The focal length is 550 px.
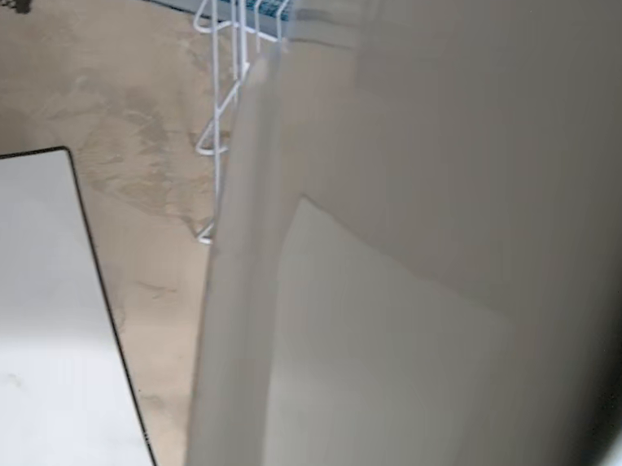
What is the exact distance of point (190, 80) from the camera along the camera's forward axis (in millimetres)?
488

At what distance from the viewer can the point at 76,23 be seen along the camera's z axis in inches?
16.97

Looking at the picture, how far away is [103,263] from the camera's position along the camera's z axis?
38.7cm

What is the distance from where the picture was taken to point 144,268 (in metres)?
0.407

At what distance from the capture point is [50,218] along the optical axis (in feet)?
1.102

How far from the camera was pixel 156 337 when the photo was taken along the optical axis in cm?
39.7

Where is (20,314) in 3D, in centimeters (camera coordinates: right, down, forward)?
(-18.2, 4.7, 31.5)

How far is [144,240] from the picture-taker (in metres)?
0.414

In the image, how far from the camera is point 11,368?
0.304 metres

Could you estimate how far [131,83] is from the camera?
0.448 m
